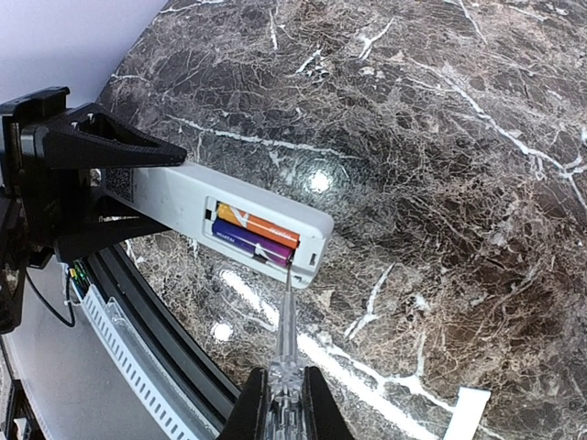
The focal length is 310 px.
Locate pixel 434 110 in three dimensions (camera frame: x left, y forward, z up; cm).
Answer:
(-13.6, 25.1, 10.0)

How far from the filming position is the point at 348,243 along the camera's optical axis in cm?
26.1

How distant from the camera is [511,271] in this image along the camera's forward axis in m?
0.200

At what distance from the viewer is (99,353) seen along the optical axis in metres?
0.364

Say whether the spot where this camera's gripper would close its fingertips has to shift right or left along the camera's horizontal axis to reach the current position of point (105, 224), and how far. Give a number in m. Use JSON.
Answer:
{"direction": "left", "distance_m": 0.104}

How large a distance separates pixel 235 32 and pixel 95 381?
539mm

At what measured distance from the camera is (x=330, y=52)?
310mm

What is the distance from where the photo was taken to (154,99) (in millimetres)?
423

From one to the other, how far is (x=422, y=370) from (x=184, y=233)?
203 mm

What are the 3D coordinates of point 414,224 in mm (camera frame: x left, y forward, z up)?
(-105, 241, -3)

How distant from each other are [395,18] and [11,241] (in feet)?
1.253

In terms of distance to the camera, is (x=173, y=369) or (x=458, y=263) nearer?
(x=458, y=263)

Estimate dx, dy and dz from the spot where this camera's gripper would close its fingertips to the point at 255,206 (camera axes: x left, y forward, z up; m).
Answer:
(0.014, 0.050, 0.058)

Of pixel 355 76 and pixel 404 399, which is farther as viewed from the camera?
pixel 355 76

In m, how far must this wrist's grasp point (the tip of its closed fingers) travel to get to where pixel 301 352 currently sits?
0.175

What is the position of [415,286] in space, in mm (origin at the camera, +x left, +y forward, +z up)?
(-103, 231, -52)

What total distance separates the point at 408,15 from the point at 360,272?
283 mm

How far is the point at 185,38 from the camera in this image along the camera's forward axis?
0.433m

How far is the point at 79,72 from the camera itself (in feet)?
1.581

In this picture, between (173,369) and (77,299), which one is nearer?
(173,369)

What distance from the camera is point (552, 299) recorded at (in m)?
0.179

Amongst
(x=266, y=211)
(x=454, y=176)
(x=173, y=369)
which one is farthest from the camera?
(x=173, y=369)

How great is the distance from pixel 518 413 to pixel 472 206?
0.581 feet

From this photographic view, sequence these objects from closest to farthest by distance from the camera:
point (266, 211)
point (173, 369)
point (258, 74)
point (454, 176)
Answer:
point (266, 211) → point (454, 176) → point (173, 369) → point (258, 74)

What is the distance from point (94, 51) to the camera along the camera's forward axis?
0.482 metres

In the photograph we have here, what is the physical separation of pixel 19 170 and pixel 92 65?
52.9cm

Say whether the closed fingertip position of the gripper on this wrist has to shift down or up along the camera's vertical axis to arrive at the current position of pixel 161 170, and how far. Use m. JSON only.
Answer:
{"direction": "up", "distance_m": 0.078}
